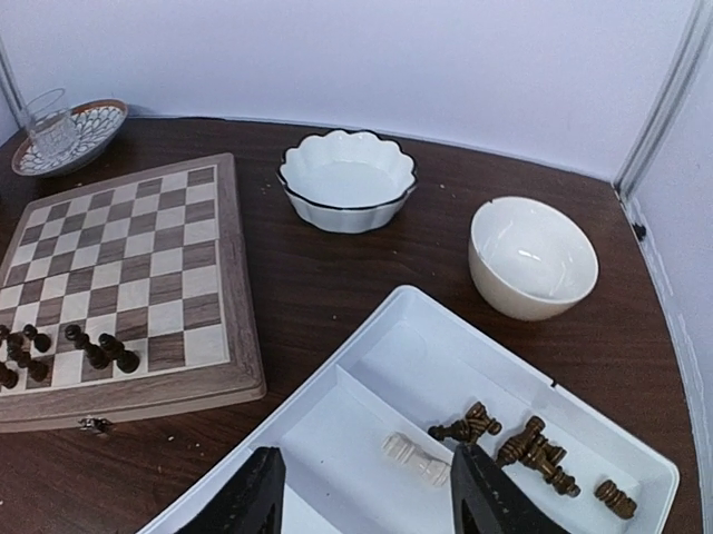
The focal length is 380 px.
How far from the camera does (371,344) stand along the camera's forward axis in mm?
279

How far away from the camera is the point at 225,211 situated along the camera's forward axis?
0.346 m

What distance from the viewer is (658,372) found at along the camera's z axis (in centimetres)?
28.1

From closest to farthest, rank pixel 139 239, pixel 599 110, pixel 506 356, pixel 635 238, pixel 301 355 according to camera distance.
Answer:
1. pixel 506 356
2. pixel 301 355
3. pixel 139 239
4. pixel 635 238
5. pixel 599 110

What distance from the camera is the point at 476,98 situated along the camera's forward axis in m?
0.467

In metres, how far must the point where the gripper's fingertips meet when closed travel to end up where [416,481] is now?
0.162

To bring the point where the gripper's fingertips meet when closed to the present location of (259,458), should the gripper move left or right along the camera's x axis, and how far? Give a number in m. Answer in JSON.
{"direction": "left", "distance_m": 0.027}

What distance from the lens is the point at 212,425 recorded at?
0.791ft

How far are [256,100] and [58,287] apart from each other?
0.380 metres

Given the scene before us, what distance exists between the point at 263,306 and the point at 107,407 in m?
0.153

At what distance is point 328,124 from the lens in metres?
0.524

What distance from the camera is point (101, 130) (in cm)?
48.0

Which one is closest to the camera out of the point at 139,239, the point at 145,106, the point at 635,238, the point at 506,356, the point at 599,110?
the point at 506,356

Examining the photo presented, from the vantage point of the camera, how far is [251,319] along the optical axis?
274 millimetres

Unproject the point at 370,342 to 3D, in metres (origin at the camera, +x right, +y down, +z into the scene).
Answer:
(0.006, 0.058, 0.277)

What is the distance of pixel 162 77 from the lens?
0.491 meters

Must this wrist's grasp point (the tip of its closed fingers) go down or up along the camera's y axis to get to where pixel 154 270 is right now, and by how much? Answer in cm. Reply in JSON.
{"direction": "up", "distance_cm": 4.9}

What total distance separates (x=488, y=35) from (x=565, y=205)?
23.8 centimetres

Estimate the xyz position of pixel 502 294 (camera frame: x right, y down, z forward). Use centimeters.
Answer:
(10.6, 2.3, 27.0)

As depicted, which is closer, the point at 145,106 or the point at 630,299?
the point at 630,299

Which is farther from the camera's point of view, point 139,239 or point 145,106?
point 145,106

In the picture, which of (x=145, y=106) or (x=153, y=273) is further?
(x=145, y=106)

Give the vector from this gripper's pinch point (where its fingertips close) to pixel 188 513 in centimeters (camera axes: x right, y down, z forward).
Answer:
(-10.4, 9.4, 8.2)

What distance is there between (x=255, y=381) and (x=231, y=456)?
0.197 feet

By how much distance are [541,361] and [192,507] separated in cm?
28.5

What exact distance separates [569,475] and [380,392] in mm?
162

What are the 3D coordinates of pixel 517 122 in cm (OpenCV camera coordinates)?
(22.1, -20.1, 48.1)
